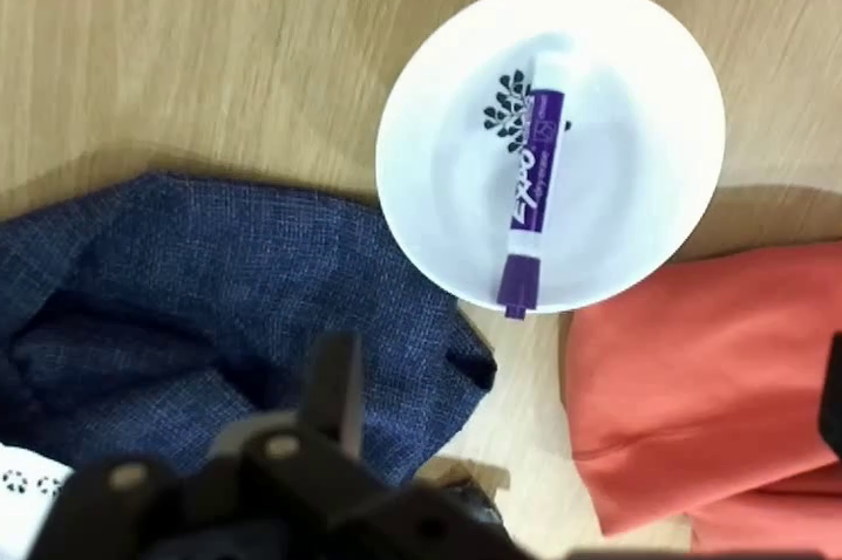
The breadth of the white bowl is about 14.5 centimetres.
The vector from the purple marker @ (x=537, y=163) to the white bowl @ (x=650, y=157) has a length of 6.1 centimetres.
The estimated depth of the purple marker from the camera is 36.6 centimetres.
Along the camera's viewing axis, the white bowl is 39.3 centimetres out.
